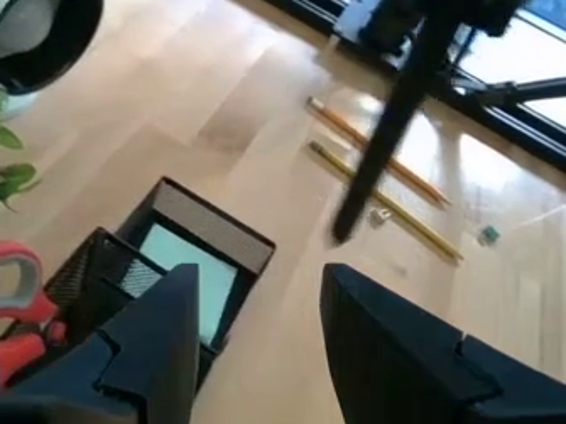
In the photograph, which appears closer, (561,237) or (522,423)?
(522,423)

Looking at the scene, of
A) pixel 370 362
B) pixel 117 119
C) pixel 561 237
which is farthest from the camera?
pixel 561 237

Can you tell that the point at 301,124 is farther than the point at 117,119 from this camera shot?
Yes

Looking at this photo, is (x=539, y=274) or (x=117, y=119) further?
(x=539, y=274)

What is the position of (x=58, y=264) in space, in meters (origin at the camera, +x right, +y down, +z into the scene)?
(-0.170, 0.040, 0.394)

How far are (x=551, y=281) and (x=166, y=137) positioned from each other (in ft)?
1.442

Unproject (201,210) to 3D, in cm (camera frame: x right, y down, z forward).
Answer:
(-6.5, -0.1, 42.6)

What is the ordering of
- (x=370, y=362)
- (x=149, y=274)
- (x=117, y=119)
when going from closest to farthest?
(x=370, y=362) < (x=149, y=274) < (x=117, y=119)

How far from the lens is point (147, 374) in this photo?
6.4cm

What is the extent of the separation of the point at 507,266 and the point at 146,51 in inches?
17.78

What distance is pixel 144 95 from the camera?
54.2cm

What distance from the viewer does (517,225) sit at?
2.204 feet

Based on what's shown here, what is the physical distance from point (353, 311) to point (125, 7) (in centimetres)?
62.0

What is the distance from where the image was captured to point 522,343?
1.835 ft

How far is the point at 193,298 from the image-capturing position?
0.094m

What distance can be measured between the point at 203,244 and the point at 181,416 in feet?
1.189

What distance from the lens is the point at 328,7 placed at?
790mm

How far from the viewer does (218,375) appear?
1.317 ft

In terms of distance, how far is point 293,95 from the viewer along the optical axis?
64.7 cm

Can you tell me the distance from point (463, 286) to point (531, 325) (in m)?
0.076

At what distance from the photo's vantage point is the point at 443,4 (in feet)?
0.453

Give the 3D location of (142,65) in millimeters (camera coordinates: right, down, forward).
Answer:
(-151, -158, 568)

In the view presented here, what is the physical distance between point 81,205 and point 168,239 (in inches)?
3.04
